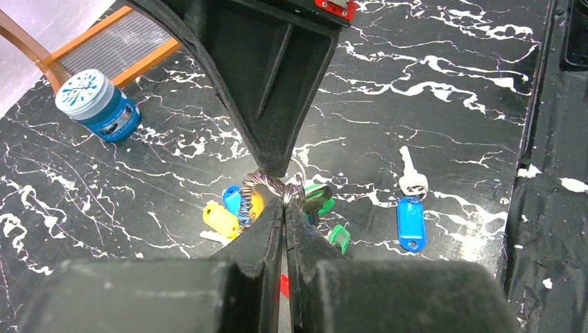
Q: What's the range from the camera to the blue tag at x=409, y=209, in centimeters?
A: approx. 26.4 cm
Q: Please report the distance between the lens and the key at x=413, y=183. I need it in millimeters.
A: approx. 278 mm
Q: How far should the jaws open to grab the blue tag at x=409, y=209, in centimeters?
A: approx. 2.1 cm
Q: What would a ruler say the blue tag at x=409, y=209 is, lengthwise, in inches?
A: approx. 1.9 in
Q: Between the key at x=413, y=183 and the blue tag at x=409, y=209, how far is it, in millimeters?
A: approx. 28 mm
